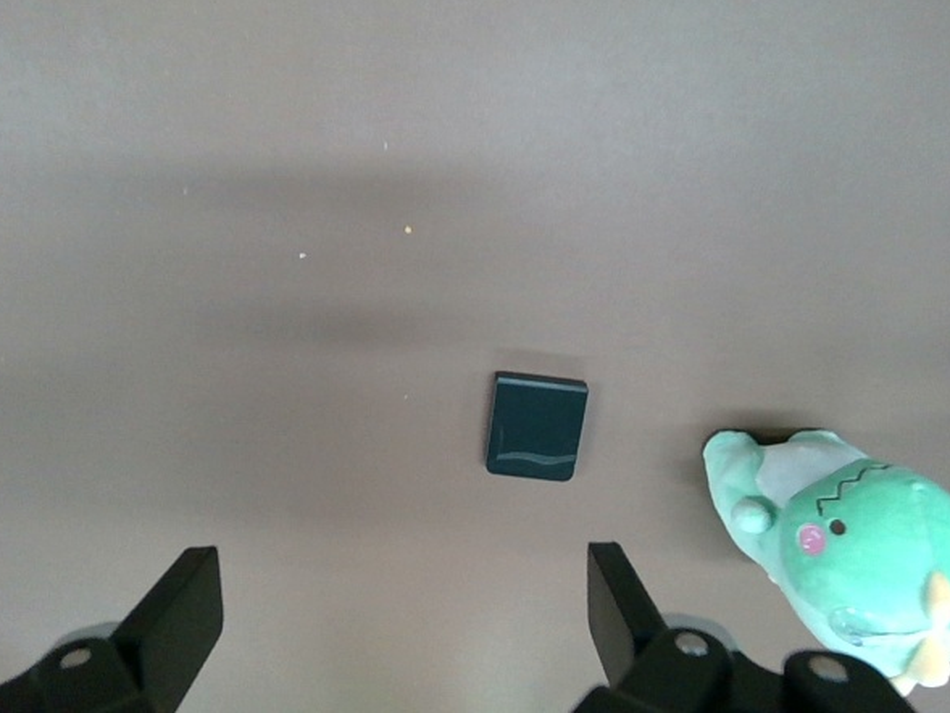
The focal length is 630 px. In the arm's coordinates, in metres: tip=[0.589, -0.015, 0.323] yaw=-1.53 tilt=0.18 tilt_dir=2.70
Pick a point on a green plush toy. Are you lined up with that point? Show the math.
Green plush toy: pixel (837, 544)
Where the gripper would land: (462, 291)
Gap right in the picture ≈ 0.217 m
Gap up in the picture ≈ -0.109 m
Picture right, in the arm's axes = (cos(yaw), sin(yaw)) = (cos(-1.53), sin(-1.53)) = (0.041, -0.999)
Picture up, in the arm's axes = (-sin(yaw), cos(yaw)) = (0.999, 0.041)
Move = gap right × picture right + gap up × picture up = 0.217 × (0.041, -0.999) + (-0.109) × (0.999, 0.041) = (-0.100, -0.221) m
New position = tip + move = (0.589, -0.015) + (-0.100, -0.221) = (0.489, -0.236) m
Length of the move = √((-0.100)² + (-0.221)²) = 0.243 m
Lined up (within 0.02 m)? 0.243 ≥ 0.02, so no
